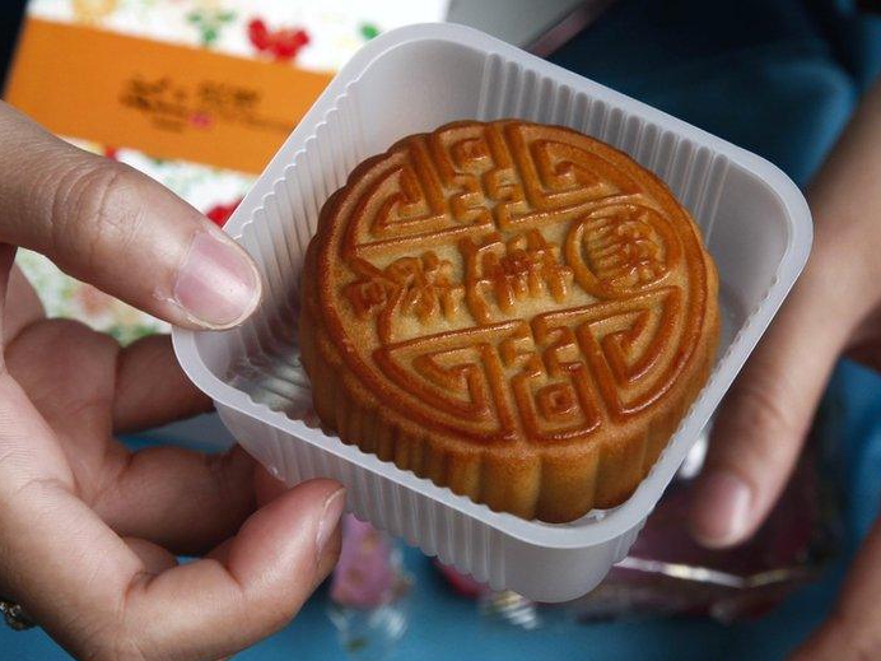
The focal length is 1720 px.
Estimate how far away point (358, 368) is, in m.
0.265
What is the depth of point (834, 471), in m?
0.398
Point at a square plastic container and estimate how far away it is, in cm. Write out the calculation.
Pixel: (429, 101)
Edge pixels: (236, 437), (725, 142)
Size in pixels = sqrt((725 - 236)^2 + (437 - 142)^2) = 571 px
True size ≈ 9.7 cm
Distance = focal length * true size / size in pixels = 1720 * 9.7 / 571 = 29.2 cm
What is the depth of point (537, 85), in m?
0.298
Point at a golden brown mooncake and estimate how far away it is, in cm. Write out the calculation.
Pixel: (507, 316)
Edge pixels: (308, 251), (705, 377)
Size in pixels = sqrt((705 - 308)^2 + (377 - 251)^2) = 417 px
True size ≈ 6.5 cm
Distance = focal length * true size / size in pixels = 1720 * 6.5 / 417 = 26.8 cm
